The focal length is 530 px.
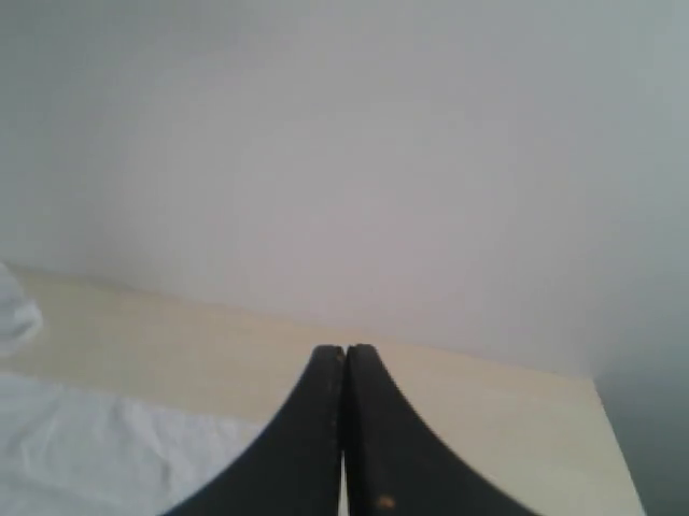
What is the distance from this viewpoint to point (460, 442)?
1.918ft

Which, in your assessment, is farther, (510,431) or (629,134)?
(510,431)

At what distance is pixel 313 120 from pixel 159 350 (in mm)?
308

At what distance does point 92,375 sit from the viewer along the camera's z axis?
547 millimetres

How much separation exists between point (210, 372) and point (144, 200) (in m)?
0.199

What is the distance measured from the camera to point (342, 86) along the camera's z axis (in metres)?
0.471

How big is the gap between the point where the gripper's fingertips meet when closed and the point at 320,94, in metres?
0.392

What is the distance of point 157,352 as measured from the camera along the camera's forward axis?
23.14 inches

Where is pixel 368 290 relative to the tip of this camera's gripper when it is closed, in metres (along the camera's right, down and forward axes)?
(0.030, 0.029, 0.495)

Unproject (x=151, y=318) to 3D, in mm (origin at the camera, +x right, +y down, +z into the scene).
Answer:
(-224, 94, 622)

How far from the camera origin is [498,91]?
18.11 inches

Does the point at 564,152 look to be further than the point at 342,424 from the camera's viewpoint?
Yes

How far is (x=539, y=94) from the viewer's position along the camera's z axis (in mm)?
460

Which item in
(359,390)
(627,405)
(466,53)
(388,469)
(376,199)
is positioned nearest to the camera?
(388,469)

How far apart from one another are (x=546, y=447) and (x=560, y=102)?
38.4cm

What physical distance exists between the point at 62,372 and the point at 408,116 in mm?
427

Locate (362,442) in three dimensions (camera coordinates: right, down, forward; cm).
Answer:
(0.3, 3.1, 8.0)

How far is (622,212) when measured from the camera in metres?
0.525

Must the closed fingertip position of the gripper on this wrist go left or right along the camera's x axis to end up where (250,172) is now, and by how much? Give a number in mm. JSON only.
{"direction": "left", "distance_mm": 92}

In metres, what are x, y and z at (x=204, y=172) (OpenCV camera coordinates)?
(-0.141, -0.067, 0.537)

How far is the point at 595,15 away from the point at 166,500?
1.763 feet

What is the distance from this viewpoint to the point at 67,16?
0.457m

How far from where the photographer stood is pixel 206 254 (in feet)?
1.966

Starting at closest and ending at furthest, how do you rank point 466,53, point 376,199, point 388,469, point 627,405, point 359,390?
point 388,469
point 359,390
point 466,53
point 376,199
point 627,405

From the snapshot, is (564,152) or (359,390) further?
(564,152)

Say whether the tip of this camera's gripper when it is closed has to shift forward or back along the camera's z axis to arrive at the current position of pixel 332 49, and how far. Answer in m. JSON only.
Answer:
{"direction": "forward", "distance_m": 0.334}

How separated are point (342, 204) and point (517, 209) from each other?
0.175 m
